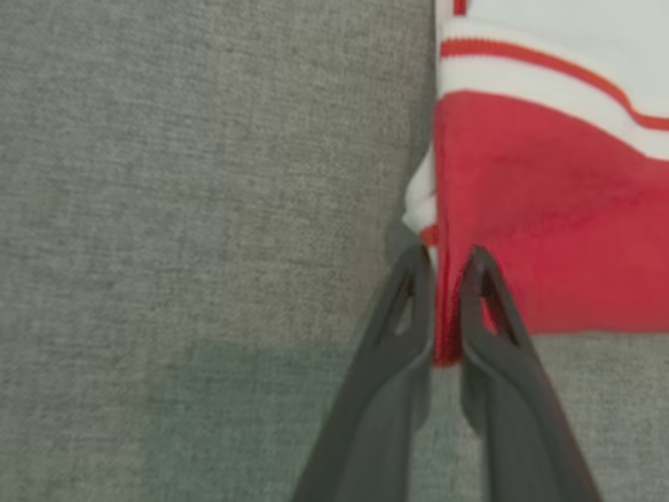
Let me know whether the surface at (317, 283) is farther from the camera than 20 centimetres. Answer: No.
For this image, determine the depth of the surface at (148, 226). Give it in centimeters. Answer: 11.6 centimetres.
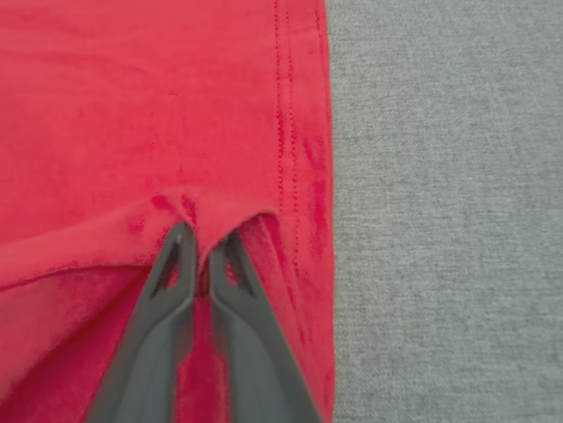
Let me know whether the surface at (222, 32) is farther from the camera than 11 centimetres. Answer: Yes.
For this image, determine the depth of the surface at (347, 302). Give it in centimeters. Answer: 14.7 centimetres.
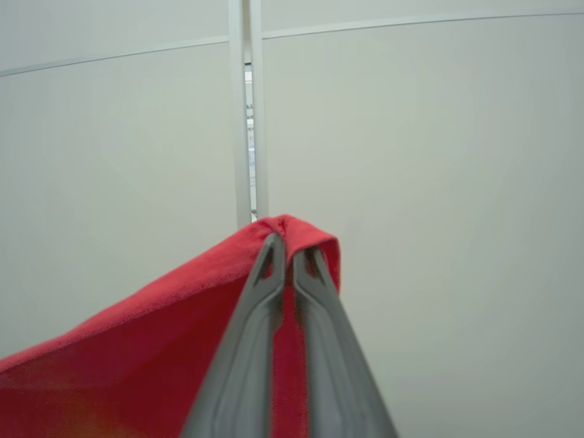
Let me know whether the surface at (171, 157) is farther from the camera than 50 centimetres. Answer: Yes.
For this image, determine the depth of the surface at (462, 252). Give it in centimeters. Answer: 74.9 centimetres.
